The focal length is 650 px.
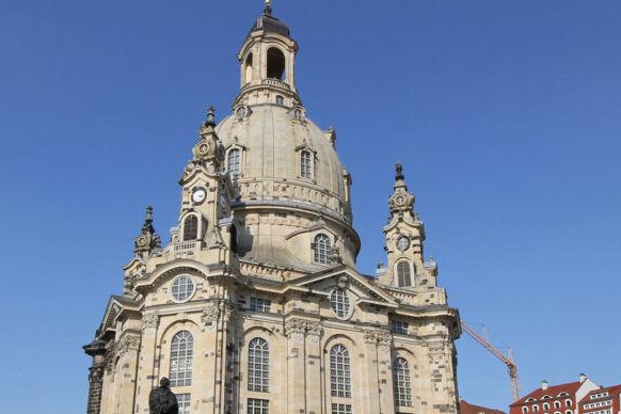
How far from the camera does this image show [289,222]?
56.1 meters

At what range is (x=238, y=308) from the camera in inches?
1755

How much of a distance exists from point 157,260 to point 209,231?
4352 mm

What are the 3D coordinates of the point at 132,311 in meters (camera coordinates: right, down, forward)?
(-13.14, 7.70, 46.53)

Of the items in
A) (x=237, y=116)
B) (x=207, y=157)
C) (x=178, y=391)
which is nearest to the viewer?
(x=178, y=391)

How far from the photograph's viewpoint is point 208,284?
142 ft

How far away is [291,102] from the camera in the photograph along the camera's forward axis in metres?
66.6

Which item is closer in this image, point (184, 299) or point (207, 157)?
point (184, 299)

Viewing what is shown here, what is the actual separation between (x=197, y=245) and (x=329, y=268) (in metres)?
9.91

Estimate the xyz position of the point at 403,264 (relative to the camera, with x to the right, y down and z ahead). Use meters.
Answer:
(7.69, 4.94, 54.64)

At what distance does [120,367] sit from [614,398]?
189 ft

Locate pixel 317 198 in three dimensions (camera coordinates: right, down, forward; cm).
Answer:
(48, -52, 5883)

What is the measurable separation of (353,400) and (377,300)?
26.1 feet

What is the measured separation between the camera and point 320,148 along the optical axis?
62323mm

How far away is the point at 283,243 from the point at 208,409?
726 inches

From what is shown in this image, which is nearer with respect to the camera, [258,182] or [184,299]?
[184,299]

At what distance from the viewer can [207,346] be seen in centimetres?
4150

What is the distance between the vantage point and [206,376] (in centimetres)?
4051

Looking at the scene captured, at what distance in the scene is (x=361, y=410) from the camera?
45131 mm

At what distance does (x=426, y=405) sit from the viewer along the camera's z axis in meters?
48.3

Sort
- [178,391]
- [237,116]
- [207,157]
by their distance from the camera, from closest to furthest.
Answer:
[178,391] → [207,157] → [237,116]

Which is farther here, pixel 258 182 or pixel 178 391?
pixel 258 182

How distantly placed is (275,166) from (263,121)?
18.0 ft
